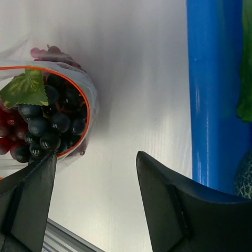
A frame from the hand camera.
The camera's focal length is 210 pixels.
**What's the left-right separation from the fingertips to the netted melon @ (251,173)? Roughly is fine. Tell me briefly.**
12 cm to the right.

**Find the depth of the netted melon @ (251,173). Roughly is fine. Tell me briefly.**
The netted melon @ (251,173) sits about 16 cm away.

